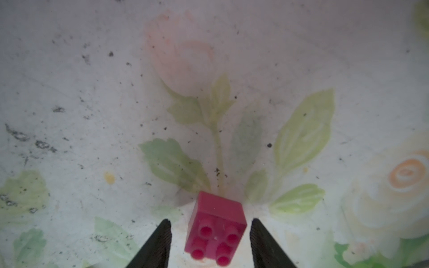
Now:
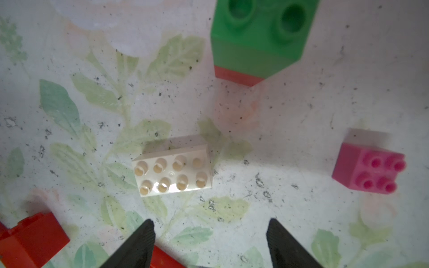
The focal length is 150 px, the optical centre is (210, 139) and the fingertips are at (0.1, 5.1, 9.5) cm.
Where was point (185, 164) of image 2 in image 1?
out of view
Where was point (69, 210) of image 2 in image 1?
out of view
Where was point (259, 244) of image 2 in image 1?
[97, 210]
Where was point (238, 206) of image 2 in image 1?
[31, 181]
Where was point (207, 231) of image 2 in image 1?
[35, 232]
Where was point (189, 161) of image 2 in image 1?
out of view
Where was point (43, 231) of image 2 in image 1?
out of view
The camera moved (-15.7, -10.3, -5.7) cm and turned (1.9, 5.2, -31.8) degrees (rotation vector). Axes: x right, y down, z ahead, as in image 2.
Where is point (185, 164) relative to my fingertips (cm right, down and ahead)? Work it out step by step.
Match in image 1: out of view, so can't triangulate
Depth ≈ 12.2 cm
Right of the camera = (x - centre x) · depth / focal length = (185 - 210) · 12.2 / 150 = -2.0 cm
Down from the camera = (y - centre y) · depth / focal length = (164 - 139) · 12.2 / 150 = 2.0 cm
Offset = (right, down, depth) - fingertips = (-2.0, 2.0, 12.2) - (0.1, 5.1, 9.5) = (-2.1, -3.1, 2.7) cm
Between the fingers? no
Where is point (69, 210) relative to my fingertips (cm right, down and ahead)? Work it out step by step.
Match in image 1: out of view, so can't triangulate
Depth ≈ 16.2 cm
Right of the camera ≈ -15.3 cm
Down from the camera ≈ 7.2 cm
Offset = (right, down, depth) - fingertips = (-15.3, 7.2, 16.2) - (0.1, 5.1, 9.5) = (-15.4, 2.1, 6.7) cm
Between the fingers? no
